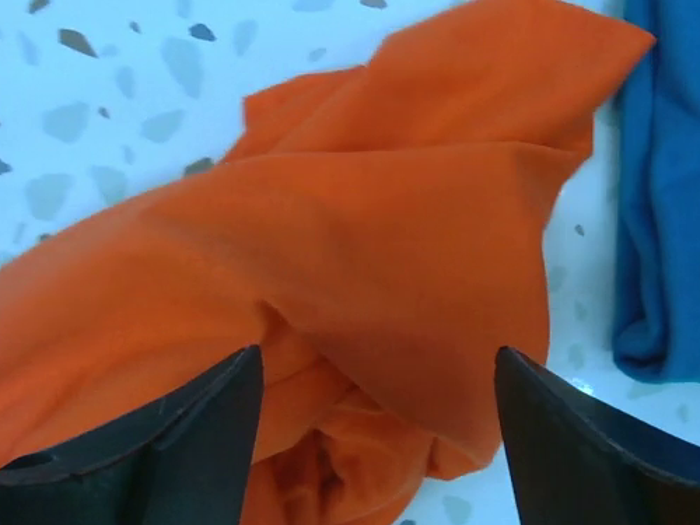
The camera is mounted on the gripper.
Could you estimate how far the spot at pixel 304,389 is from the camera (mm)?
About 177 mm from the camera.
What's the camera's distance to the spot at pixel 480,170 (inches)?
Somewhere near 7.5 in.
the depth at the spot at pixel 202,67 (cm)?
Its depth is about 24.1 cm.
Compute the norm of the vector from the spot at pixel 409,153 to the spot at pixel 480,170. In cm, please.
Roughly 2.5 cm.
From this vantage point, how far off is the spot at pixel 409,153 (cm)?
I'd estimate 19.1 cm.
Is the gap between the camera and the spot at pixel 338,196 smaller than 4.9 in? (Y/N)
N
